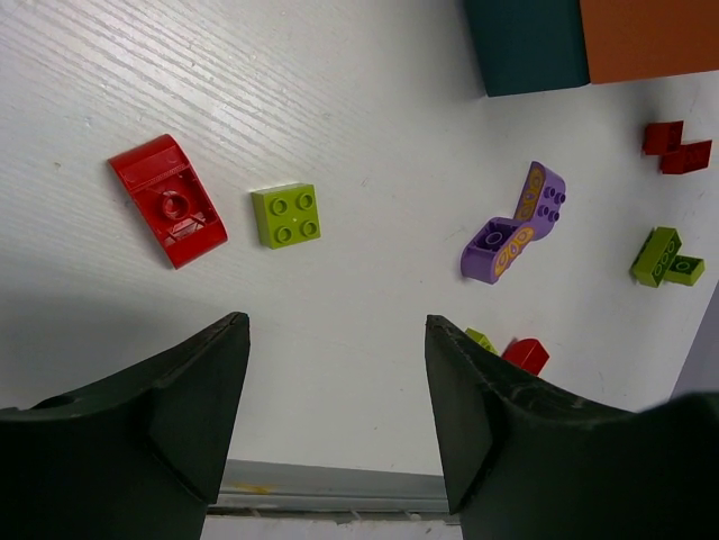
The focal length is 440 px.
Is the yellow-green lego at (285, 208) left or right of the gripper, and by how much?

It comes to 3.2 centimeters to the left.

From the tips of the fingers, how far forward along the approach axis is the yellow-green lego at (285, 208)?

10.2 centimeters more.

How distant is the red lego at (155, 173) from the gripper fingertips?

Around 12.5 centimeters to the red lego at (155, 173).

